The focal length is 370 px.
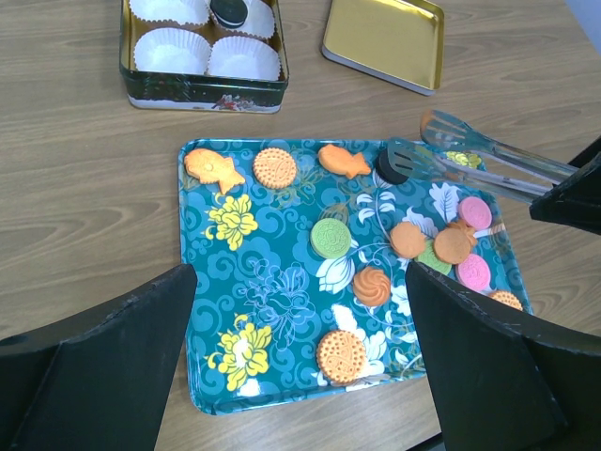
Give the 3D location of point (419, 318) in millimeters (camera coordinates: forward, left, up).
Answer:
(134, -42, -33)

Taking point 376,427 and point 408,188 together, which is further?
point 408,188

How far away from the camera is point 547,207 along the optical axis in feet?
0.95

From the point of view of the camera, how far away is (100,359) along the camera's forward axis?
0.08m

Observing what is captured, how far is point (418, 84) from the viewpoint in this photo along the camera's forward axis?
1.669 feet

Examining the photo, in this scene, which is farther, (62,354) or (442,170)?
(442,170)

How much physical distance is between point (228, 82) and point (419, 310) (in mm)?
323

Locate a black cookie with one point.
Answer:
[393,168]

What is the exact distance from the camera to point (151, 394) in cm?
10.6

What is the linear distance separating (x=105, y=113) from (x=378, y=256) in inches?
12.89

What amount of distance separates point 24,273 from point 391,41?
20.70 inches

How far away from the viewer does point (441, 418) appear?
113 millimetres

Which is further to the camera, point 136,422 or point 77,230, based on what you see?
point 77,230

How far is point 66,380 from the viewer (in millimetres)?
69

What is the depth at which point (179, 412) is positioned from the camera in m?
0.31

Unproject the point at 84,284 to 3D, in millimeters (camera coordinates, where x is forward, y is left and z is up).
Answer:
(323, 194, -49)

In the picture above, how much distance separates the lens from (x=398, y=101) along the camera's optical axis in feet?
1.62

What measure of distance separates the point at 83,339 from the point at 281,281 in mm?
292
